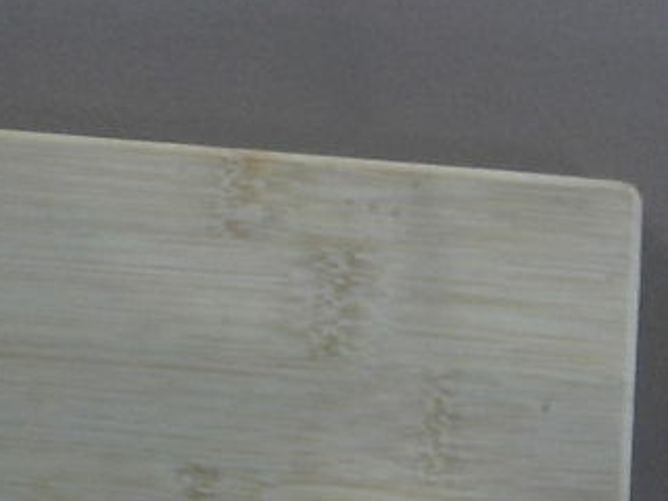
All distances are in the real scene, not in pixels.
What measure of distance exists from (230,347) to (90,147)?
4.2 cm

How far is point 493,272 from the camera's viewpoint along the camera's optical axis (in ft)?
0.541

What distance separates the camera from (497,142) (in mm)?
183

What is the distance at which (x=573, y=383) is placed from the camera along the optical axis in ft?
0.537

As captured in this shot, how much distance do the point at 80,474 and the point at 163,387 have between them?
20 millimetres

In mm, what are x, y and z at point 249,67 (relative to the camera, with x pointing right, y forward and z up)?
(-16, 185, 35)

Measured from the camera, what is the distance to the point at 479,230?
0.165 m

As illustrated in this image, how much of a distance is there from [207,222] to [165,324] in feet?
0.061

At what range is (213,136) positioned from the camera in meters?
0.184

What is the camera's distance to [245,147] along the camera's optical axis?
0.184 meters

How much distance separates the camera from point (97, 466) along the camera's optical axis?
0.543 feet

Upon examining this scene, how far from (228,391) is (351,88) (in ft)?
0.200

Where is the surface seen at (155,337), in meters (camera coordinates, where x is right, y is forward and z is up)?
(-0.030, 0.166, -0.014)

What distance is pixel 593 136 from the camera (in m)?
0.182

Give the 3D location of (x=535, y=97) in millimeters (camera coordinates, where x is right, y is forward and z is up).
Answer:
(39, 183, 29)

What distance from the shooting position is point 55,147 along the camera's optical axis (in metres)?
0.168

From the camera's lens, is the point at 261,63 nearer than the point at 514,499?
No

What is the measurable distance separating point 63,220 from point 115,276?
1.3 centimetres

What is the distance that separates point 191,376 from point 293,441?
0.020 meters

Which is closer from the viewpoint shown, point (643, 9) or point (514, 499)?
point (514, 499)
